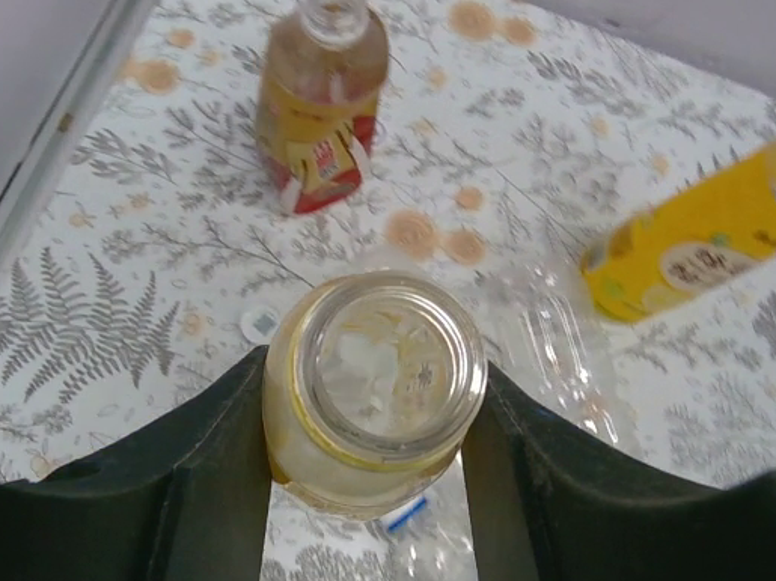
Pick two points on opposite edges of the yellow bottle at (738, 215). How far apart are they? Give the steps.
Physical size ≈ 4.9 cm
Opposite edges: (717, 175), (762, 259)
Size in pixels = √((762 − 717)² + (259 − 175)²) = 95 px
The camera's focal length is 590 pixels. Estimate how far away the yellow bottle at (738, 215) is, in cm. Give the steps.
Distance = focal length × physical size / size in pixels = 590 × 4.9 / 95 = 30.4 cm
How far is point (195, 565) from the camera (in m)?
0.077
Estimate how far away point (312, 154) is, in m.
0.349
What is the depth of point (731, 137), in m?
0.493
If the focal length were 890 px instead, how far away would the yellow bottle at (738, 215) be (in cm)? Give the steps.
Distance = focal length × physical size / size in pixels = 890 × 4.9 / 95 = 45.9 cm
